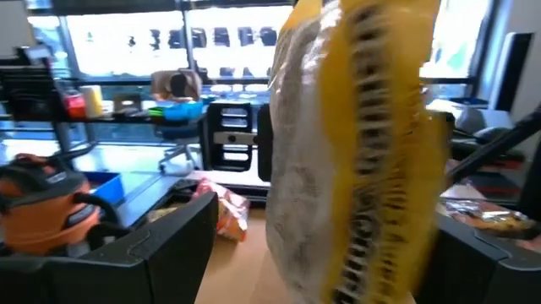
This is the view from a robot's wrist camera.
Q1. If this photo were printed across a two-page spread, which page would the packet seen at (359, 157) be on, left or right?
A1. right

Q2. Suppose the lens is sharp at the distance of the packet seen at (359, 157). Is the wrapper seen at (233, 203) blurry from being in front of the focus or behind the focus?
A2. behind the focus

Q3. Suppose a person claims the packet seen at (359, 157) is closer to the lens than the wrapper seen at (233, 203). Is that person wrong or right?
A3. right

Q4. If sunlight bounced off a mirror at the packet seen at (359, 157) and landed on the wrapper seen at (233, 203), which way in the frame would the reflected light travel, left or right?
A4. left

